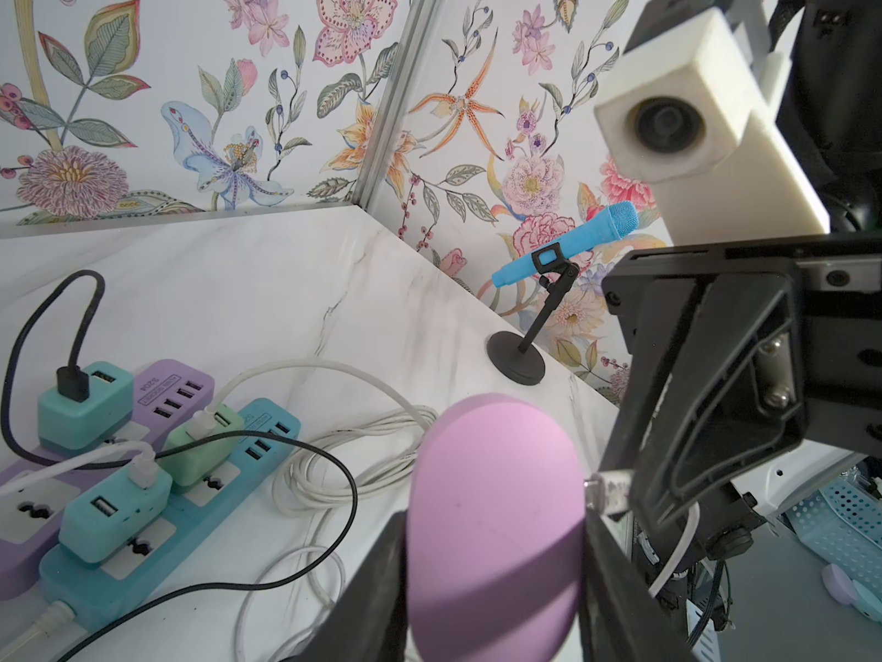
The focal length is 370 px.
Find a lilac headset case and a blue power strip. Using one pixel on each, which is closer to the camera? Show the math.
Lilac headset case: pixel (496, 486), depth: about 7.0 cm
Blue power strip: pixel (103, 589), depth: about 20.9 cm
Depths: 7.0 < 20.9
Closer: lilac headset case
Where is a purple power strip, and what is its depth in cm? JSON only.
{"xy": [173, 389], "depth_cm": 30.6}
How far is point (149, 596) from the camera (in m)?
0.236
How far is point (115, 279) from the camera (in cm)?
38.8
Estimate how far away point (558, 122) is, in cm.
67.0
